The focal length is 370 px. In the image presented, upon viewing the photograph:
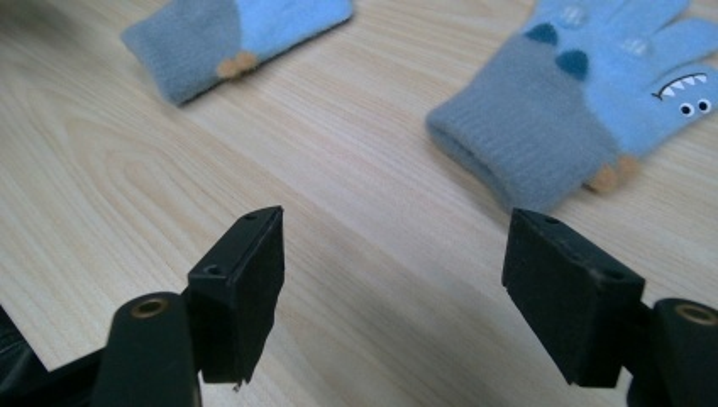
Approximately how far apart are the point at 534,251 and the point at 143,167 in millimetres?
166

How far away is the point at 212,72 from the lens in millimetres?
175

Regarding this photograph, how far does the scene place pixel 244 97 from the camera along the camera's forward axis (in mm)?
180

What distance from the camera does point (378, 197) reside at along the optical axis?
0.14 metres

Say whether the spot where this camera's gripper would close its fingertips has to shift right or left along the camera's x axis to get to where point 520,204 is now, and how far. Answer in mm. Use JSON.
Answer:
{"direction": "right", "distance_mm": 46}

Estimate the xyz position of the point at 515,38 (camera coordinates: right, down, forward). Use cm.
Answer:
(6.7, -7.0, 15.5)

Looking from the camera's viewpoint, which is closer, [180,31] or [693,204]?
[693,204]

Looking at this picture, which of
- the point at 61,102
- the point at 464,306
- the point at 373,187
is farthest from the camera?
the point at 61,102

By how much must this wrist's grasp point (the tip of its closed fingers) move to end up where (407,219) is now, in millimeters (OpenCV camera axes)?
(10, 0, 27)

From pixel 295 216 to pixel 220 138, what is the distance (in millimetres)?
57

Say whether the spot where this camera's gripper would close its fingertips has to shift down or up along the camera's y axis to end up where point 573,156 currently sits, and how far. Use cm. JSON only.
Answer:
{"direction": "up", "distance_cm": 2.2}

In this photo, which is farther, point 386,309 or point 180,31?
point 180,31

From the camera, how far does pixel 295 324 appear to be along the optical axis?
0.418 ft

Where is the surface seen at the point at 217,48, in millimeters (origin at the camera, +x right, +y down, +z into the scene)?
(-69, -75, 179)

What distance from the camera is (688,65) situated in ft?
0.48

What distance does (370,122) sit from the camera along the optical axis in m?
0.16

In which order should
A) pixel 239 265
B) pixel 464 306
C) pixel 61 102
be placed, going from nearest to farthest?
pixel 239 265 → pixel 464 306 → pixel 61 102

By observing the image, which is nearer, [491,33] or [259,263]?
[259,263]

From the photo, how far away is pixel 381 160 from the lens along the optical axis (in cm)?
15.2

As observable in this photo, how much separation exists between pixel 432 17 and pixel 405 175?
0.09 metres

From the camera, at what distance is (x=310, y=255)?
0.14m

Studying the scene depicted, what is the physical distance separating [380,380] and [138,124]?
0.16 m

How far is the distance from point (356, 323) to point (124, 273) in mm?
95

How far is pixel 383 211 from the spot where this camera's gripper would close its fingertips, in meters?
0.03

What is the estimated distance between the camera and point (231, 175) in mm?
160

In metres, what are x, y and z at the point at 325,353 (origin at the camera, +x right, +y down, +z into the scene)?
(-0.011, 0.050, 0.122)

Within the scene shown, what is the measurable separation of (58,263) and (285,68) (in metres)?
0.13
